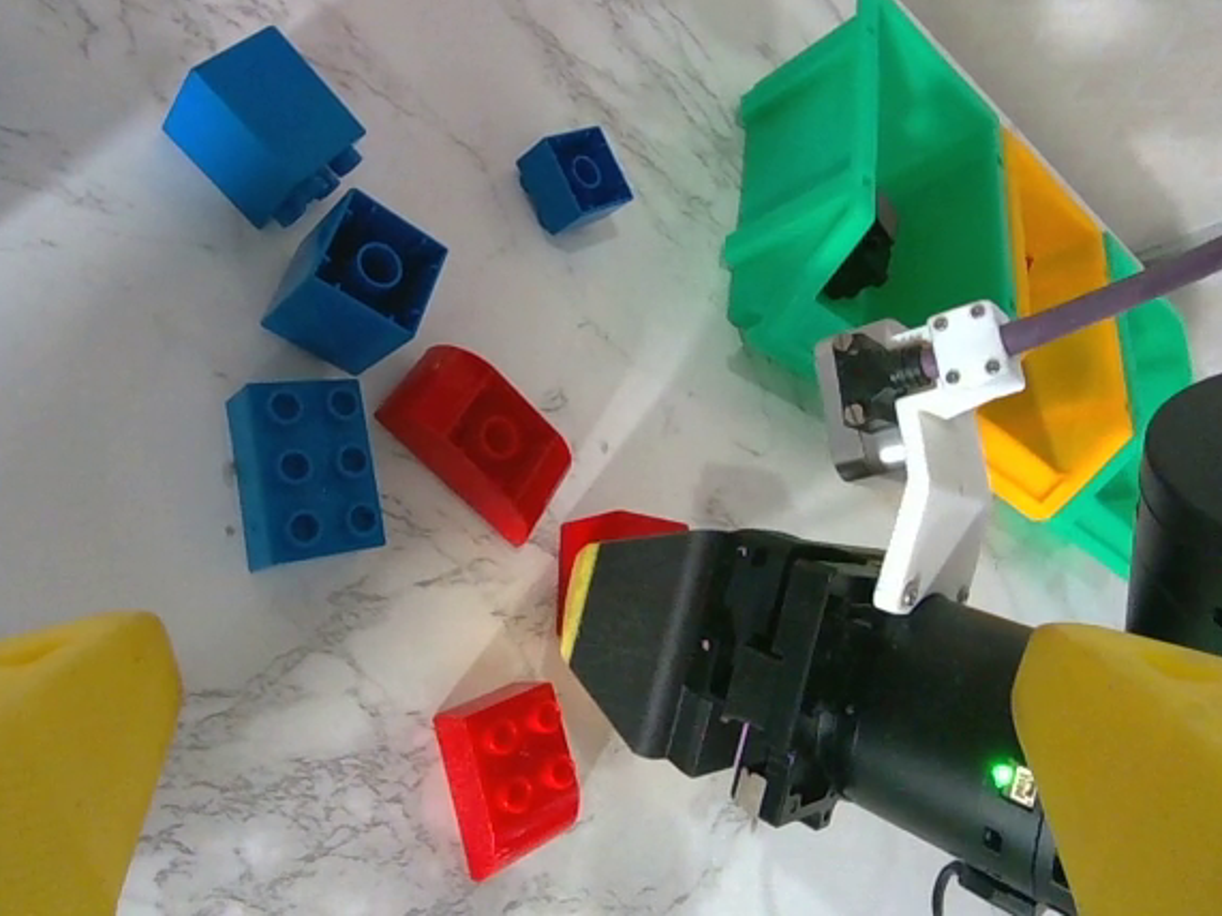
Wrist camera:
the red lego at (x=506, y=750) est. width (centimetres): 3.5
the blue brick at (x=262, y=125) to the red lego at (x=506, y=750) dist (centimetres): 18.2
